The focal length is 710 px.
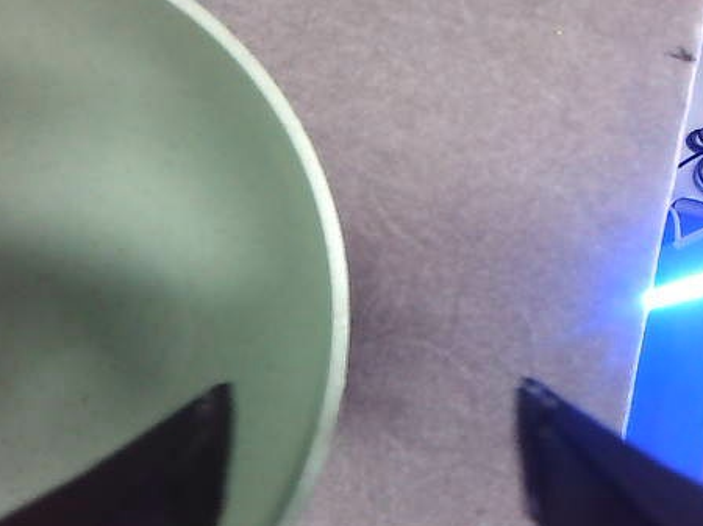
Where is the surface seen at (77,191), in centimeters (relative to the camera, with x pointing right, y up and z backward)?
(-8.1, 2.1, -21.3)

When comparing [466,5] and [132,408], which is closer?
[132,408]

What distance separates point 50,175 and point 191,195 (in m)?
0.04

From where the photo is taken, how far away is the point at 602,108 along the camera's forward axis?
258 mm

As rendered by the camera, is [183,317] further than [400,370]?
No

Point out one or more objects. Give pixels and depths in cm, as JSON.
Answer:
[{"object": "green bowl", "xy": [69, 244], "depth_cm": 22.2}]

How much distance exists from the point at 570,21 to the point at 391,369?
145mm

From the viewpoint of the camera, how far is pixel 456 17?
26.1 cm

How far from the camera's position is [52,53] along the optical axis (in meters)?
0.18

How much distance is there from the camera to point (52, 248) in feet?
0.73

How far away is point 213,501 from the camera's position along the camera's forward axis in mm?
89

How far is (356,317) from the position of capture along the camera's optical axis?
0.25m

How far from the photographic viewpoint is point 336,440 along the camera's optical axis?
0.24 meters

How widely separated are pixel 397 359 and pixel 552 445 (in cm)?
14.9

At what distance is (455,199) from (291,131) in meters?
0.12

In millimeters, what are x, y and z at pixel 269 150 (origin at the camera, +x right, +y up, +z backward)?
(-19, 26, -162)

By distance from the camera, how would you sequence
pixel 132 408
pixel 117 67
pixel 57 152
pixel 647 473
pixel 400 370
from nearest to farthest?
pixel 647 473, pixel 117 67, pixel 57 152, pixel 132 408, pixel 400 370

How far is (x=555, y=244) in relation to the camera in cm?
25.3
